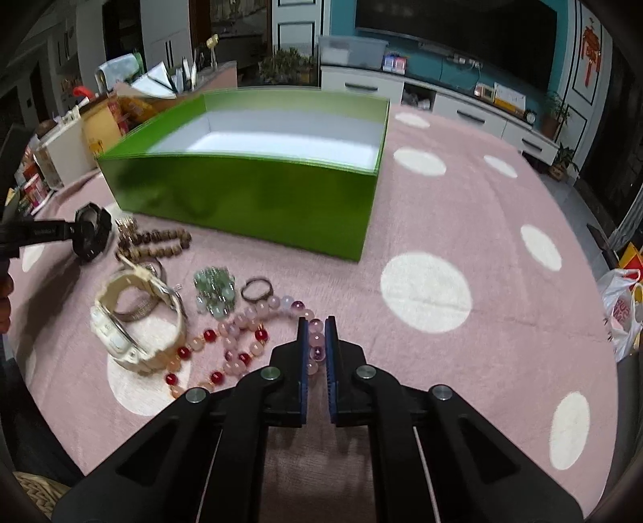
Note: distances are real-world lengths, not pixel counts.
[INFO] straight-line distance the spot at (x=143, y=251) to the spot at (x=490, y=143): 61.2 centimeters
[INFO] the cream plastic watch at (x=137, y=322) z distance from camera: 13.9 centimeters
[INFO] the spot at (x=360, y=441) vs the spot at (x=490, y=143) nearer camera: the spot at (x=360, y=441)
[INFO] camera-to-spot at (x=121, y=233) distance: 18.7 centimeters
